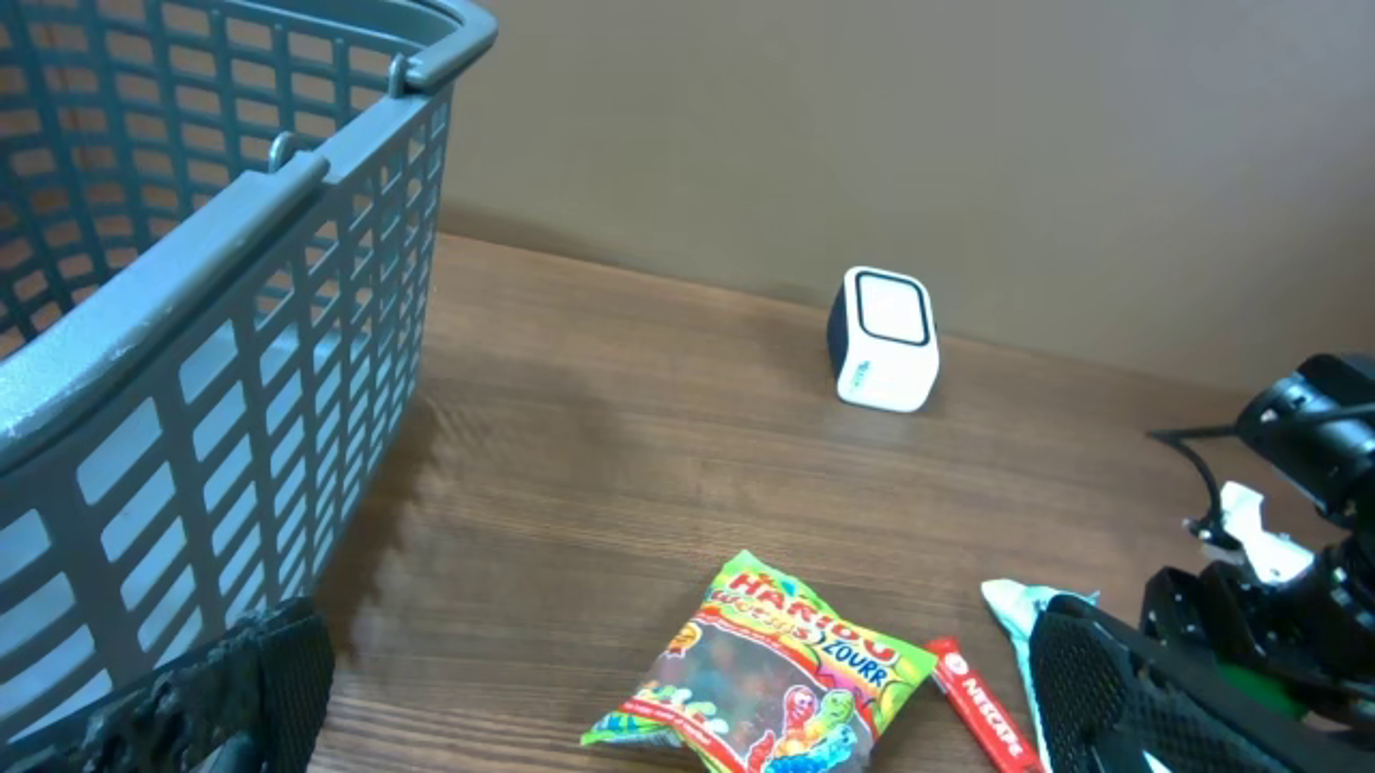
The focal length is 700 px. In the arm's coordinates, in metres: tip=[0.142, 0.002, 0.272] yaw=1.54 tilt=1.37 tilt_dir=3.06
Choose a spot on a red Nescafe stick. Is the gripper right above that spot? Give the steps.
Red Nescafe stick: at (985, 718)
Where the gripper would land: below the image
Gap right in the image ≈ 0.246 m
Gap up in the image ≈ 0.151 m
Image right, in the arm's axes = (cos(yaw), sin(yaw)) = (cos(1.54), sin(1.54)) = (0.031, 1.000)
Image up, in the arm's axes = (-sin(yaw), cos(yaw)) = (-1.000, 0.031)
Move = gap right × image right + gap up × image up = 0.246 × (0.031, 1.000) + 0.151 × (-1.000, 0.031) = (-0.143, 0.251) m
New position = tip + move = (0.142, 0.002) + (-0.143, 0.251) = (-0.001, 0.253) m
Length of the move = √((-0.143)² + 0.251²) = 0.289 m
Lined up (within 0.02 m)? 0.289 ≥ 0.02, so no
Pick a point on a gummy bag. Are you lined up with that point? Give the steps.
Gummy bag: at (776, 688)
Where the gripper would land: below the image
Gap right in the image ≈ 0.106 m
Gap up in the image ≈ 0.137 m
Image right, in the arm's axes = (cos(yaw), sin(yaw)) = (cos(1.54), sin(1.54)) = (0.031, 1.000)
Image up, in the arm's axes = (-sin(yaw), cos(yaw)) = (-1.000, 0.031)
Move = gap right × image right + gap up × image up = 0.106 × (0.031, 1.000) + 0.137 × (-1.000, 0.031) = (-0.134, 0.110) m
New position = tip + move = (0.142, 0.002) + (-0.134, 0.110) = (0.008, 0.112) m
Length of the move = √((-0.134)² + 0.110²) = 0.173 m
Lined up (within 0.02 m)? 0.173 ≥ 0.02, so no
